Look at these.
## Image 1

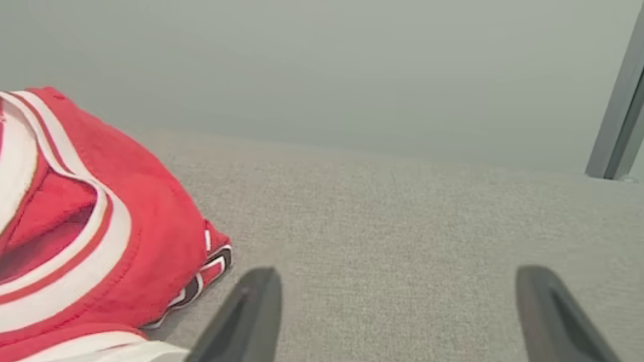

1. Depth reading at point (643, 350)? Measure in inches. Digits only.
10.3
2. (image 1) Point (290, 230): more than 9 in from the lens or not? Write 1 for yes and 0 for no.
1
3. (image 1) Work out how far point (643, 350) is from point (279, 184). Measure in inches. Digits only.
9.3
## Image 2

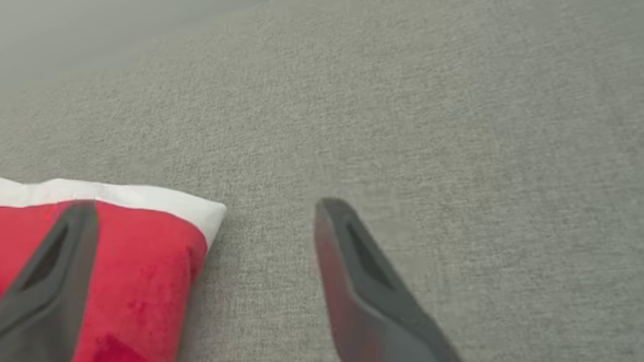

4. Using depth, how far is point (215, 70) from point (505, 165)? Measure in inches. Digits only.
7.1
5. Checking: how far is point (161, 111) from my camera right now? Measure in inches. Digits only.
12.4
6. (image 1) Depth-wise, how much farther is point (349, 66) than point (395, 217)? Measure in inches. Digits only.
14.1
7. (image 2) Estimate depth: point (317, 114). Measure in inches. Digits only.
10.6
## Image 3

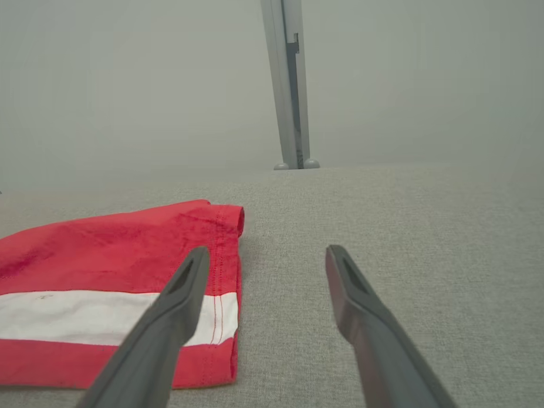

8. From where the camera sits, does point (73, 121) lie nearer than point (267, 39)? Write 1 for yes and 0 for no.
0
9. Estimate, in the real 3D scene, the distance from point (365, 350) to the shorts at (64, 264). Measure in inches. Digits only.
9.6
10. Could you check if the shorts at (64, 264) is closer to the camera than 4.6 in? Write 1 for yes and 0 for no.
0
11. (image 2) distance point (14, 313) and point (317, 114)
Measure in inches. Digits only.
8.2
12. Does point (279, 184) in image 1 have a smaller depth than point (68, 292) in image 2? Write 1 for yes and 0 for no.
0
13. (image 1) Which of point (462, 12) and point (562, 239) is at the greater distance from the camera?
point (462, 12)
